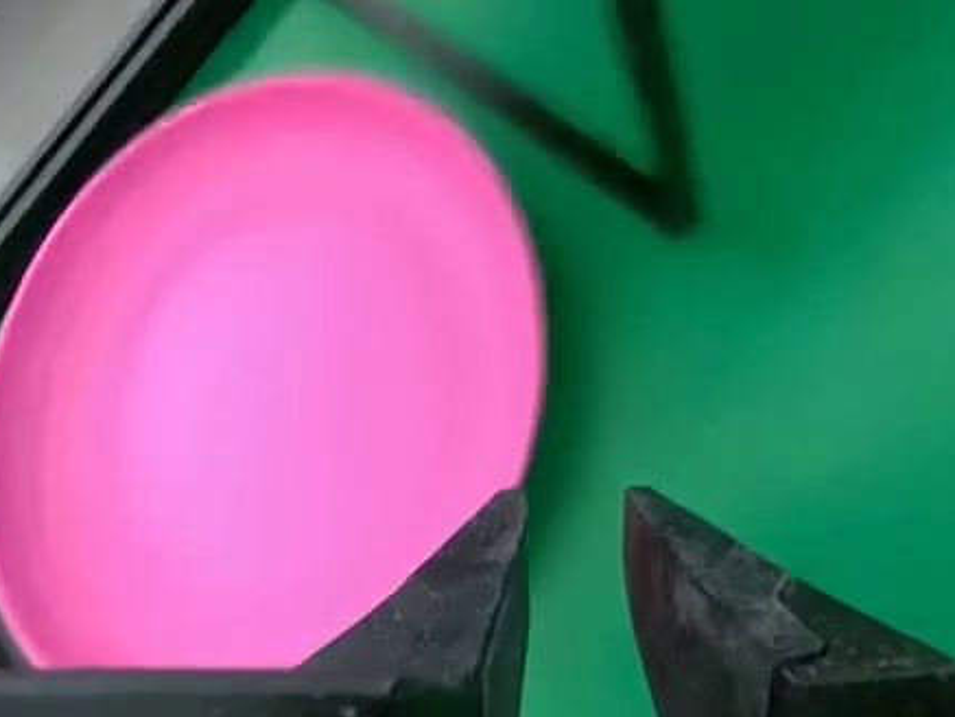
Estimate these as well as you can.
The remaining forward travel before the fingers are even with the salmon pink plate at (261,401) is 0.125 m.
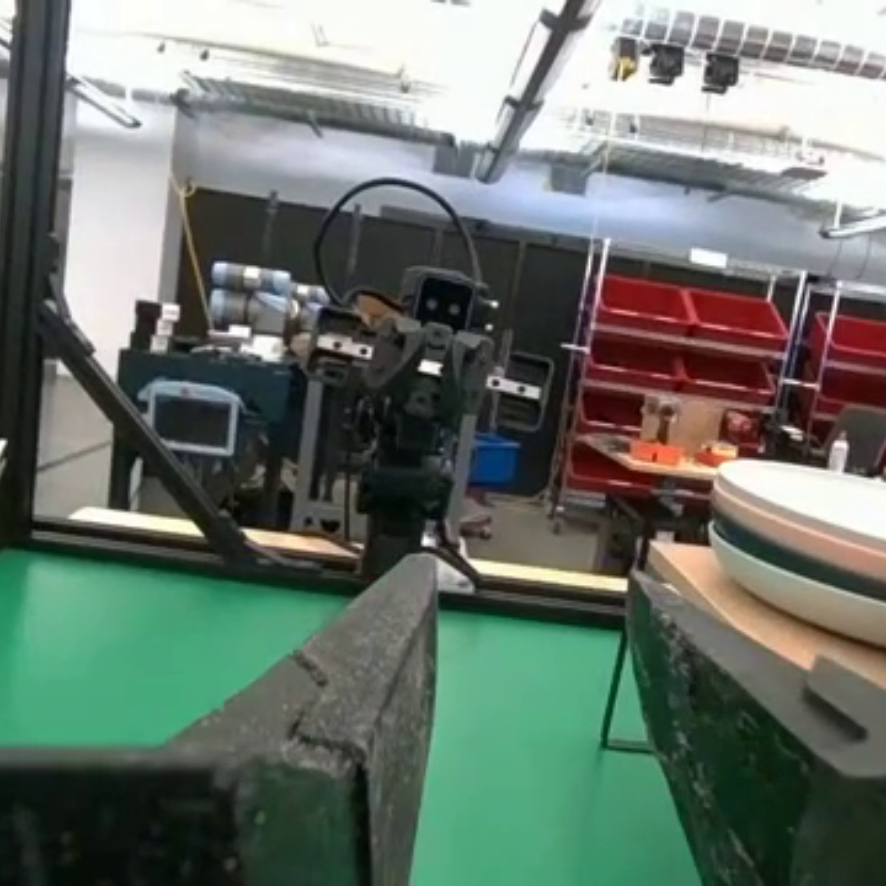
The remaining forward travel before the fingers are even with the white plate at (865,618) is 0.200 m.
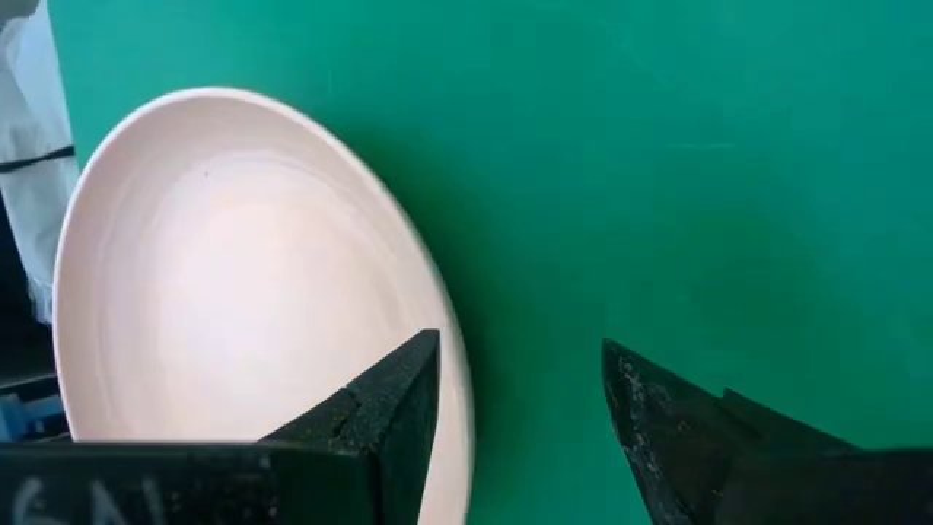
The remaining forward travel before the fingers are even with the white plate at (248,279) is 0.069 m.
